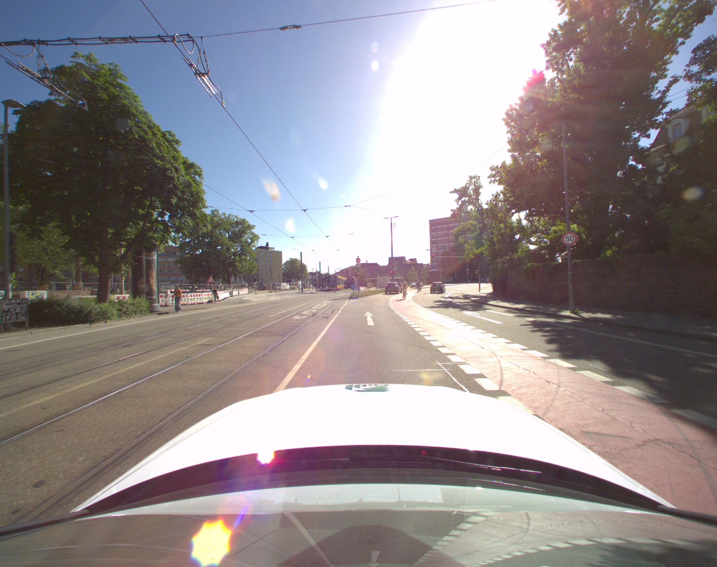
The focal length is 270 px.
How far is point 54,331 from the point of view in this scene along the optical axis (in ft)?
35.0

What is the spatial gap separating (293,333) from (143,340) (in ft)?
14.2

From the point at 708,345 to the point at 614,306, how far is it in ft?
23.9

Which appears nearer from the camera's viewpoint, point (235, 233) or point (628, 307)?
point (628, 307)

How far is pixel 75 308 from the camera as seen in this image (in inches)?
482

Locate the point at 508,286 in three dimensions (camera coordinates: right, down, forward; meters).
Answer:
(12.04, 0.40, 22.24)

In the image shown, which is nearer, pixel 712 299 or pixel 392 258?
pixel 712 299

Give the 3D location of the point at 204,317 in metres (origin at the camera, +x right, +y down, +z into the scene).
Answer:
(-8.22, 1.79, 13.84)

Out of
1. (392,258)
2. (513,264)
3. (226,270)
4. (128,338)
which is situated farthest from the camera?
(226,270)

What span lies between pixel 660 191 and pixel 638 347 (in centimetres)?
987

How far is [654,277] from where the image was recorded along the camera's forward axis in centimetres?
1070

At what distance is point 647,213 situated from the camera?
41.4ft

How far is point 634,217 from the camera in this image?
13.9 metres

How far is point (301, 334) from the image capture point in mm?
8291

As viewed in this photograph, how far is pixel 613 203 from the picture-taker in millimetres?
18592

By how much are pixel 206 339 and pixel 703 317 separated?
53.5 ft

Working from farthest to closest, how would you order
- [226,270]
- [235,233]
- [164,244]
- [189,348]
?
[235,233] → [226,270] → [164,244] → [189,348]

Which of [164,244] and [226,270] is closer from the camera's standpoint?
[164,244]

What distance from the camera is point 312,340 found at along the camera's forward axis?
7173 millimetres

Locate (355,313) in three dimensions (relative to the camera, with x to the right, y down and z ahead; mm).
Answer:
(-388, 1587, 13628)

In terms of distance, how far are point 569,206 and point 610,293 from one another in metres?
5.63

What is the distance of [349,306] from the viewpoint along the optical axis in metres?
17.9

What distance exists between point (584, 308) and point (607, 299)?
100 cm
